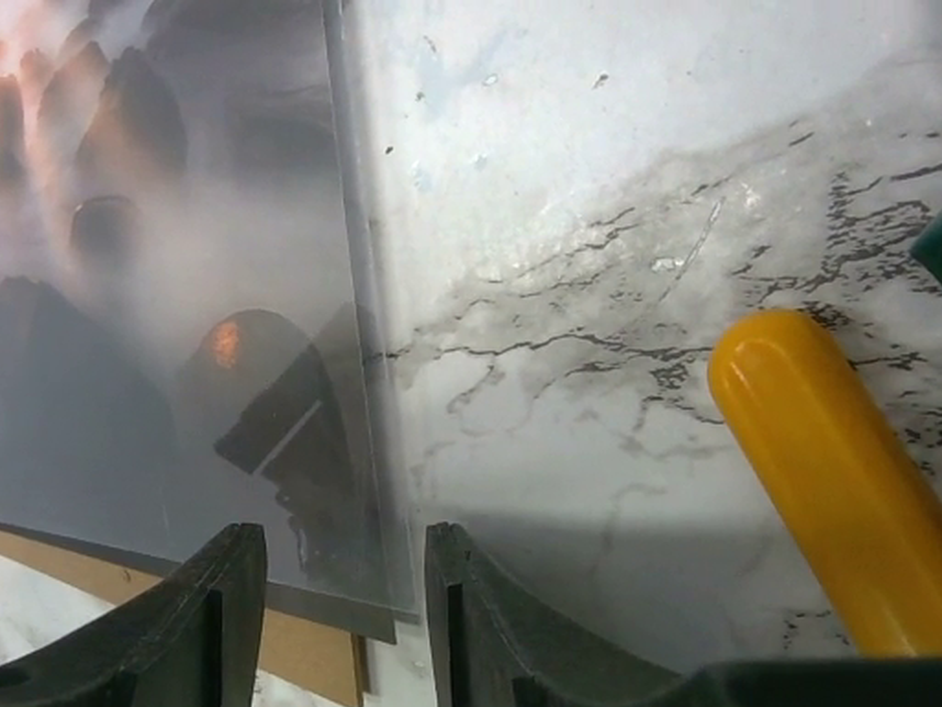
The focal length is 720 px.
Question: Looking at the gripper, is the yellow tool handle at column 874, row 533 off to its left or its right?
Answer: Right.

